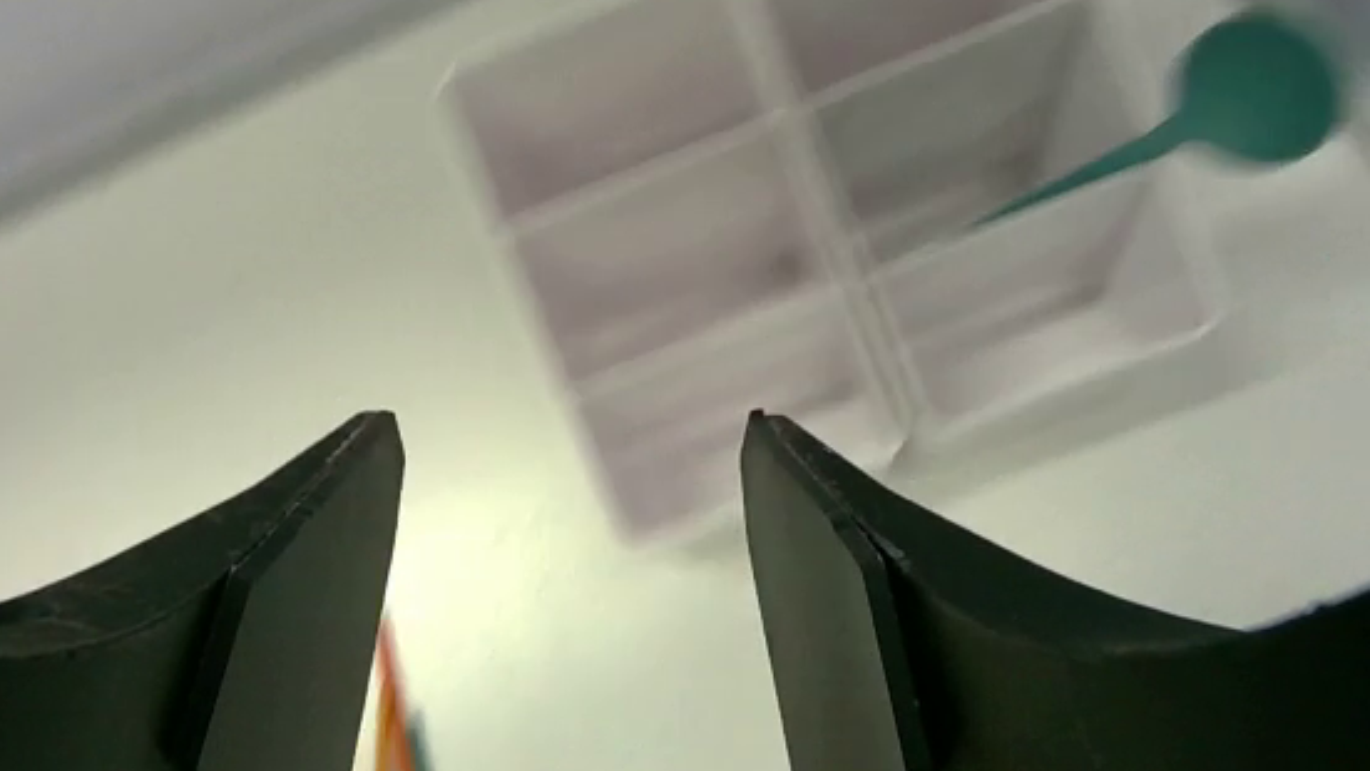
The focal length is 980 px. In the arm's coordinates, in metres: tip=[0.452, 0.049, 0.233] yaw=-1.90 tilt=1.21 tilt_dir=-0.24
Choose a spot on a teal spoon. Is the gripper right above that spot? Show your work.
Teal spoon: pixel (1261, 83)
Where the gripper would land: (714, 558)
Gap right in the picture ≈ 0.160 m
Gap up in the picture ≈ 0.107 m
Picture right, in the arm's axes = (cos(yaw), sin(yaw)) = (cos(-1.90), sin(-1.90)) = (-0.323, -0.946)
Picture up, in the arm's axes = (-sin(yaw), cos(yaw)) = (0.946, -0.323)
Move = gap right × picture right + gap up × picture up = 0.160 × (-0.323, -0.946) + 0.107 × (0.946, -0.323) = (0.050, -0.186) m
New position = tip + move = (0.452, 0.049) + (0.050, -0.186) = (0.502, -0.137) m
Length of the move = √(0.050² + (-0.186)²) = 0.193 m
Lined up (within 0.02 m)? 0.193 ≥ 0.02, so no
